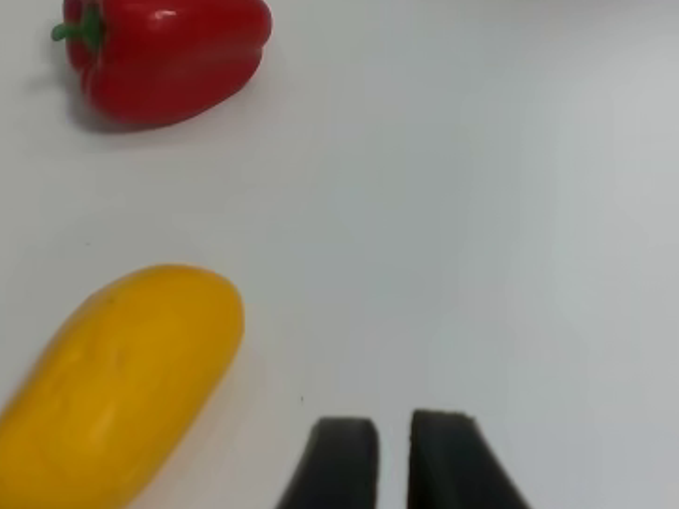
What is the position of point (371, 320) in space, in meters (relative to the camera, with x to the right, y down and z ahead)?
(0.013, 0.027, 0.462)

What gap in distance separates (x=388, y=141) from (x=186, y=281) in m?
0.145

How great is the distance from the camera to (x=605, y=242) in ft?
1.600

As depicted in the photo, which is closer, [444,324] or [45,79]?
[444,324]

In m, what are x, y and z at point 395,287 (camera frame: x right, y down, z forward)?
(0.024, 0.014, 0.473)

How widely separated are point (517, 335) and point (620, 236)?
72mm

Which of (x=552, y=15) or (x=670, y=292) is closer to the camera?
(x=670, y=292)

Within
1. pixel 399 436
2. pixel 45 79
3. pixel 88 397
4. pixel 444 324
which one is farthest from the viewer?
pixel 45 79

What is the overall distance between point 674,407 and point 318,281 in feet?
0.495

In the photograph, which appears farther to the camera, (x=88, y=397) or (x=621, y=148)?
(x=621, y=148)

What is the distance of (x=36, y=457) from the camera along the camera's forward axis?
14.94 inches

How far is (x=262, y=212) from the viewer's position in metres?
0.499

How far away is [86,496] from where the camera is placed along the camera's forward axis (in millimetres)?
382

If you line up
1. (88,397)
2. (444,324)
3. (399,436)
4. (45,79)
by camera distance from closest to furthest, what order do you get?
(399,436), (88,397), (444,324), (45,79)

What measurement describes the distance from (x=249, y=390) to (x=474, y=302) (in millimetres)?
100

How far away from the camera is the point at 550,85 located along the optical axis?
0.550m

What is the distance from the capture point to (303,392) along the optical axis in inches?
17.38

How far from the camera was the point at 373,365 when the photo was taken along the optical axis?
0.449 m

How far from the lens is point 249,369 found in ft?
1.468

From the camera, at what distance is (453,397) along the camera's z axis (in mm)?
439

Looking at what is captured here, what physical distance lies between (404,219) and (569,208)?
0.242 feet

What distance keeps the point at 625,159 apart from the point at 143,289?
0.772ft

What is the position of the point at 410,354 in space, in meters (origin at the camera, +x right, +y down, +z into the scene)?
(0.028, 0.040, 0.452)
